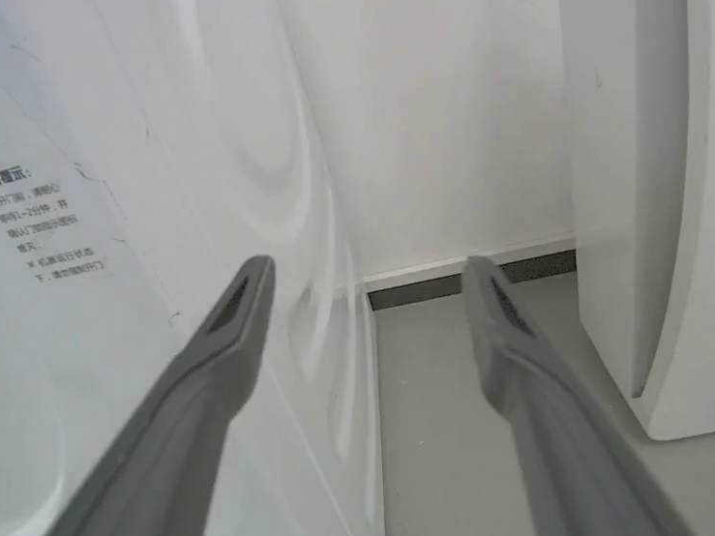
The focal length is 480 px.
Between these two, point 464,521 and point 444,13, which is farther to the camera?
point 444,13

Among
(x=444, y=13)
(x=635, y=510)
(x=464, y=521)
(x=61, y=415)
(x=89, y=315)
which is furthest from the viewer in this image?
(x=444, y=13)

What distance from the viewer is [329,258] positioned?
1.788ft

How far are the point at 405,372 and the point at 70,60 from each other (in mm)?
615

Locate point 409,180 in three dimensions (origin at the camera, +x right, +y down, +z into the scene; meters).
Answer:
(0.079, -0.132, 0.708)

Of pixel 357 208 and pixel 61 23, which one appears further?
pixel 357 208

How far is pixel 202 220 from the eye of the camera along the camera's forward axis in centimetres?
24.1

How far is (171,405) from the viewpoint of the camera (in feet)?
0.24

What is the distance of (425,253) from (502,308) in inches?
26.93

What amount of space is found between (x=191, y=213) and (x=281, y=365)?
0.401 ft

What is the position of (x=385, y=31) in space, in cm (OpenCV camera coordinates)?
(3.7, -30.6, 59.8)

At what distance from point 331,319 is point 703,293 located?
32.9 centimetres

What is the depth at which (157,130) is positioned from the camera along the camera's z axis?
0.704ft

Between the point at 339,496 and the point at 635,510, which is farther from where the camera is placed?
the point at 339,496

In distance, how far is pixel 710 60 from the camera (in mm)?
287

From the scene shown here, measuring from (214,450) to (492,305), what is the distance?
0.06 metres

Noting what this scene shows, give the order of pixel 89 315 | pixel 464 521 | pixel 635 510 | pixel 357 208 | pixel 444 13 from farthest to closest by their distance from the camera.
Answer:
pixel 357 208, pixel 444 13, pixel 464 521, pixel 89 315, pixel 635 510

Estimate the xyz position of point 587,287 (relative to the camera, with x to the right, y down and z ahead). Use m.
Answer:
(0.285, 0.024, 0.586)

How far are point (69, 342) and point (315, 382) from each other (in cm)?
20.4

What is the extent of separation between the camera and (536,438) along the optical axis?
7.6cm

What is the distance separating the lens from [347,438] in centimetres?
44.3

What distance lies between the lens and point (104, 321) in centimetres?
20.0

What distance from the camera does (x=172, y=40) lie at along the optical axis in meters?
0.25
